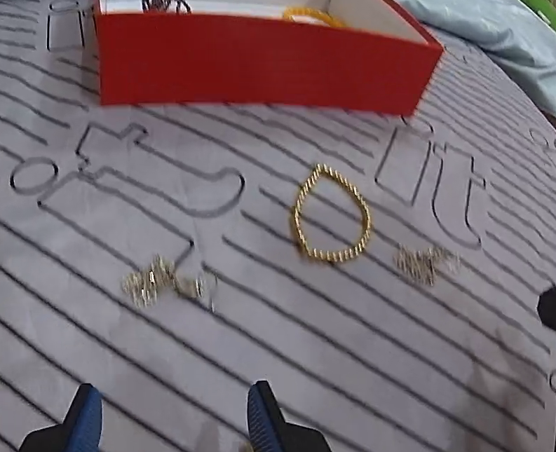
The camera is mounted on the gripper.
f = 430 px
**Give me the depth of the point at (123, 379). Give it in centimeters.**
15.1

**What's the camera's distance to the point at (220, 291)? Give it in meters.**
0.186

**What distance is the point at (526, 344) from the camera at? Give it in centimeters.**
22.0

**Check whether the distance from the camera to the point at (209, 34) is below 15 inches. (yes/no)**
Yes

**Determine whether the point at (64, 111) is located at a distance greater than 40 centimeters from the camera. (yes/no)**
No

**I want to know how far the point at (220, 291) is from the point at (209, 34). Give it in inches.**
5.6

